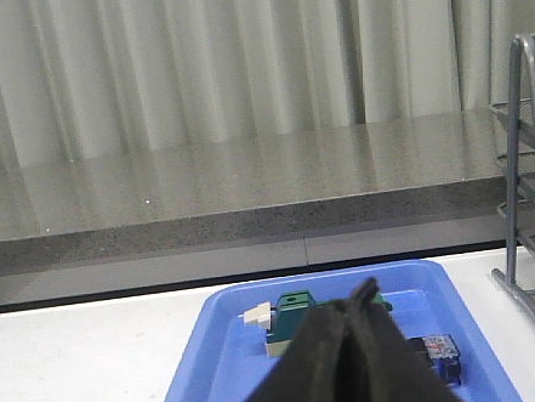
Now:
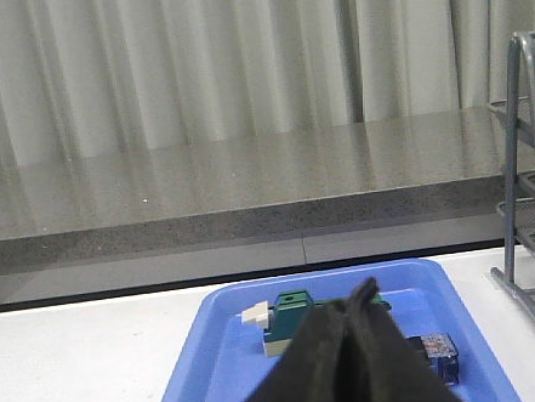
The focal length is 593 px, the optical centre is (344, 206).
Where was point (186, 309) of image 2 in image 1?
[188, 309]
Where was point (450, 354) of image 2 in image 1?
[452, 354]
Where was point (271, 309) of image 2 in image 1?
[273, 309]
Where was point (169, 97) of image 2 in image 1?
[171, 99]
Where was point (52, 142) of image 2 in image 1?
[55, 143]
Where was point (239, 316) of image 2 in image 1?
[241, 317]
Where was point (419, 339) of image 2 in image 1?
[420, 340]
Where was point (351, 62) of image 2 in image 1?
[353, 64]
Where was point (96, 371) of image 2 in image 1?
[99, 371]
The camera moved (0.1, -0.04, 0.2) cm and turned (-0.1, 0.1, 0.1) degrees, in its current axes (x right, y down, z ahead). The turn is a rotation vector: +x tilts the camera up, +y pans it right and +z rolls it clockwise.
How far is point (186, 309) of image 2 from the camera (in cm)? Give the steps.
In image 1: (188, 309)
Lens distortion: small
Corrected for the turn = (188, 309) rotated by (0.1, -0.1, -0.1) degrees = (187, 308)
Disparity in x = 187 - 186 = 1 px, too small to triangulate
Estimated depth ≈ 69.1 cm
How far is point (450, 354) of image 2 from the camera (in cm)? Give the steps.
In image 1: (452, 354)
Lens distortion: small
Corrected for the turn = (452, 354) rotated by (0.1, -0.1, -0.1) degrees = (451, 353)
Disparity in x = 451 - 450 = 1 px, too small to triangulate
Estimated depth ≈ 47.3 cm
